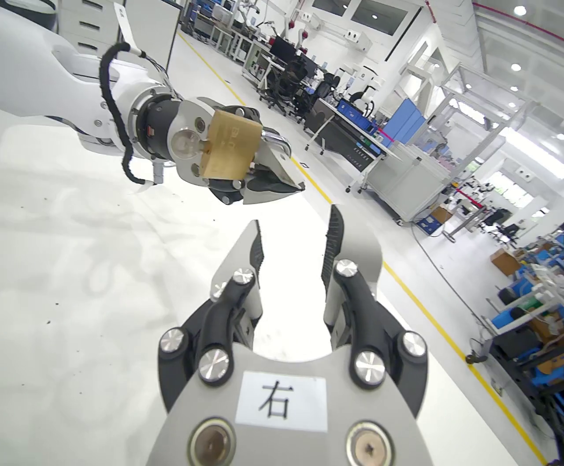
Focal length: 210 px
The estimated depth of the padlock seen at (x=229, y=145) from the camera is 159 mm.
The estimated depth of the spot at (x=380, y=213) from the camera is 3133 mm.
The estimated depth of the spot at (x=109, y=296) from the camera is 242 mm.
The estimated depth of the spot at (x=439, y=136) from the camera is 2869 mm.
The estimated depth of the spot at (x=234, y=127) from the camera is 155 mm.
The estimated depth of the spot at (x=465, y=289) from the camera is 2572 mm.
